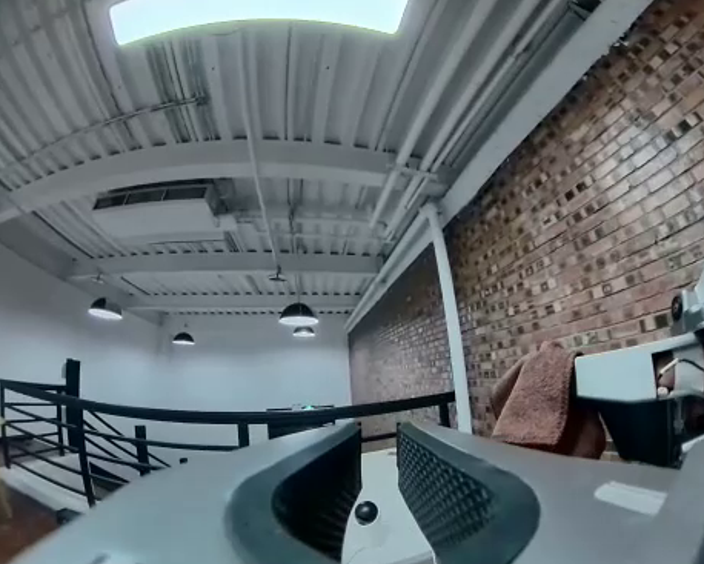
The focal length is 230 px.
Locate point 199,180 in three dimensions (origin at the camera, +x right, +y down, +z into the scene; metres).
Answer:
(-1.453, -0.981, 1.976)

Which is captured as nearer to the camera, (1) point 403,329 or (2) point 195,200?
(2) point 195,200

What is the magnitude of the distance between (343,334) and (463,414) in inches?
170.68

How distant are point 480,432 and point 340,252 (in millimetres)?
2975

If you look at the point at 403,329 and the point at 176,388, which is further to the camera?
the point at 176,388

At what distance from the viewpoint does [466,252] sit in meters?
1.643

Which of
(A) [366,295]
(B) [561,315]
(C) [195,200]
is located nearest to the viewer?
(B) [561,315]

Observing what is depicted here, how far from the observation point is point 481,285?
1451mm

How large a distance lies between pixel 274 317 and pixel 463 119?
5.275 metres

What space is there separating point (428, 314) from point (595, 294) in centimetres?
155.5

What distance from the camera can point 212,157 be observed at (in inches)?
63.40

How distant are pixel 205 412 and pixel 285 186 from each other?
2076 mm

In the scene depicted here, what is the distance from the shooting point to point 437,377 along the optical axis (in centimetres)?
193.2

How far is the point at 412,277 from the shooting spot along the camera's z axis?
101.93 inches

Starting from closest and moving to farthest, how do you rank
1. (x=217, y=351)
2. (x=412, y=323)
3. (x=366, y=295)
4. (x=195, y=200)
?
(x=195, y=200), (x=412, y=323), (x=366, y=295), (x=217, y=351)

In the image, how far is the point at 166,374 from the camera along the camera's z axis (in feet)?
14.961

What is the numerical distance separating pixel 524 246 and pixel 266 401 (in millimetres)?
5484

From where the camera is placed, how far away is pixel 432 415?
6.433ft

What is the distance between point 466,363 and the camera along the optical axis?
1538mm

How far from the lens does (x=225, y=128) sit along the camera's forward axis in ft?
5.285

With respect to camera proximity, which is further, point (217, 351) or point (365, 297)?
point (217, 351)

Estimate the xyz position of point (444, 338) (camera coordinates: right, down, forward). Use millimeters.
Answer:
(805, 488, 1865)

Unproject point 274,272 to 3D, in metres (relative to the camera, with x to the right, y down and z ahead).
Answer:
(-1.140, -0.146, 3.385)
